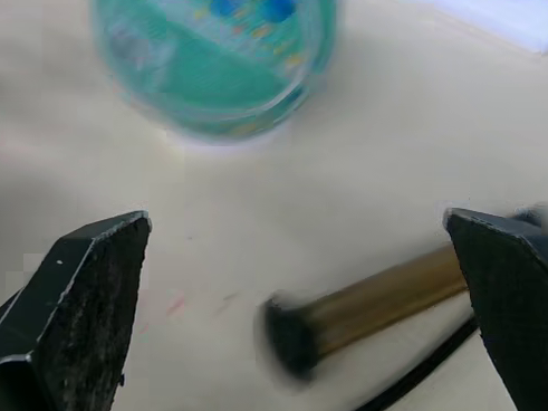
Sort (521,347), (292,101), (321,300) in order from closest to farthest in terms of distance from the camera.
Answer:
(521,347), (321,300), (292,101)

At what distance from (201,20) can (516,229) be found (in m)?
0.231

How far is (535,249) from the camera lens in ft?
0.240

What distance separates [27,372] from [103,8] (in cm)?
27.1

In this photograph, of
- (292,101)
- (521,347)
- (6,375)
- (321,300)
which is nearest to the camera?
(6,375)

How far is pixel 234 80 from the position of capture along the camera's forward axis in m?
0.280

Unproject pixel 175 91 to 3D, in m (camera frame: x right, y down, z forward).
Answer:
(-0.063, -0.073, 0.274)

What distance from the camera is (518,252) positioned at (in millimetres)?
76

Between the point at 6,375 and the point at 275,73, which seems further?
the point at 275,73

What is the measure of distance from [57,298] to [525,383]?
2.99 inches

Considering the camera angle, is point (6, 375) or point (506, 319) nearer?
point (6, 375)

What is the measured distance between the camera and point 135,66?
0.268 m

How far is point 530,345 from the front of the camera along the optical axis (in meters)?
0.073

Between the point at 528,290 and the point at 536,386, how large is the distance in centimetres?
1.5

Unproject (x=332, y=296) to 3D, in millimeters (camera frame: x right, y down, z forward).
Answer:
(31, 50, 243)

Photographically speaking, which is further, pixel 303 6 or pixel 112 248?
pixel 303 6

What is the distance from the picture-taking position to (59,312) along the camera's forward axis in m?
0.060

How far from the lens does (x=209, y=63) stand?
270mm

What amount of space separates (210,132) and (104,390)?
249 mm

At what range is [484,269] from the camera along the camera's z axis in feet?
0.287

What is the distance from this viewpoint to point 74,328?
63 millimetres

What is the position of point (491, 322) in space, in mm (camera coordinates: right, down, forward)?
(41, 22, 85)

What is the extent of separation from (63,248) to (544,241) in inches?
3.18
